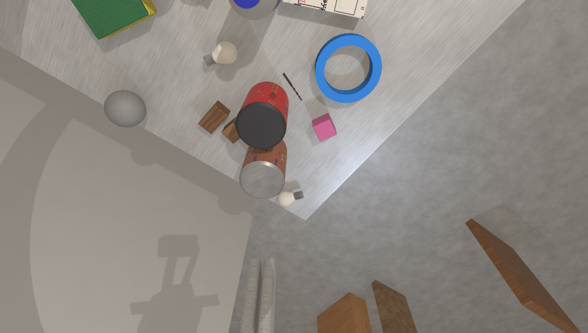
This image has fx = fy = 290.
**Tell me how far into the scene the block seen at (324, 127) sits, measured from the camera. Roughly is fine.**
Approximately 51 cm.

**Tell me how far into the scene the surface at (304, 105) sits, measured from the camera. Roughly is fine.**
Approximately 52 cm.

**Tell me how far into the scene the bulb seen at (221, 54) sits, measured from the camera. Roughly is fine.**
Approximately 45 cm.

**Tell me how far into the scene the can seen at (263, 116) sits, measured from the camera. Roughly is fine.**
Approximately 41 cm.

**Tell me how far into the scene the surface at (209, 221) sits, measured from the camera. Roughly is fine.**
Approximately 94 cm.

